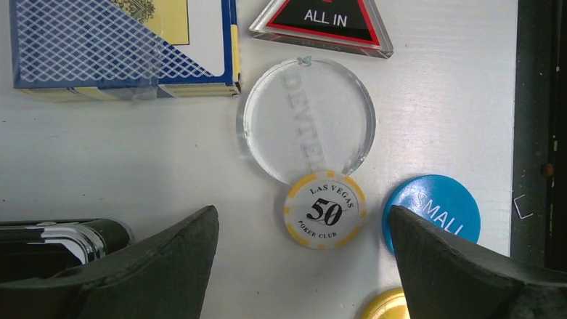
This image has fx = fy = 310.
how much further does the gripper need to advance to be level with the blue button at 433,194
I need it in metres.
0.011 m.
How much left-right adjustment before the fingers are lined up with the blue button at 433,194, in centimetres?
Right by 6.5 cm.
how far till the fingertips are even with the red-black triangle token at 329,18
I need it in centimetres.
7.3 cm.
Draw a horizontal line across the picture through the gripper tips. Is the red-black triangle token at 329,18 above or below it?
Above.
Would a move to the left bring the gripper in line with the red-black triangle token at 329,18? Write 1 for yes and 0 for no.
0
